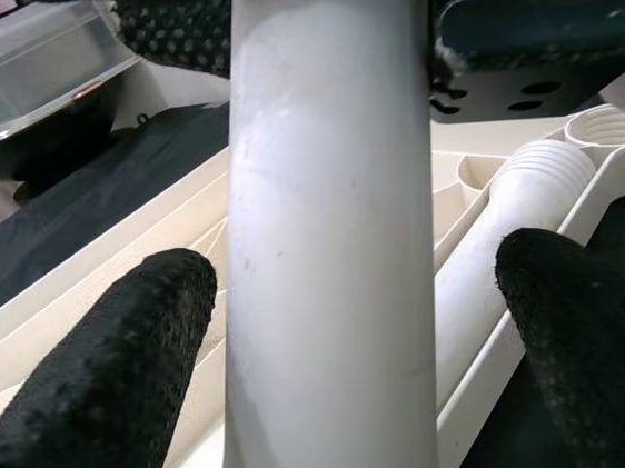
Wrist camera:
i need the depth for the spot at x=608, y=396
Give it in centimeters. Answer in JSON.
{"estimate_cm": 6.1}
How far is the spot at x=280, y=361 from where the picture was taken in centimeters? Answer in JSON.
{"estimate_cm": 7.3}
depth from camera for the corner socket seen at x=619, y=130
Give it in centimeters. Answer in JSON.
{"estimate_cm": 26.8}
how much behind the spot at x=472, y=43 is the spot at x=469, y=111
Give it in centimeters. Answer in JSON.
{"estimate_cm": 2.5}
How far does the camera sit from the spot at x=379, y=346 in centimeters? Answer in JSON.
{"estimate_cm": 7.3}
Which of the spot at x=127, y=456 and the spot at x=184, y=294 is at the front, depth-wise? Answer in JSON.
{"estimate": "spot at x=127, y=456"}
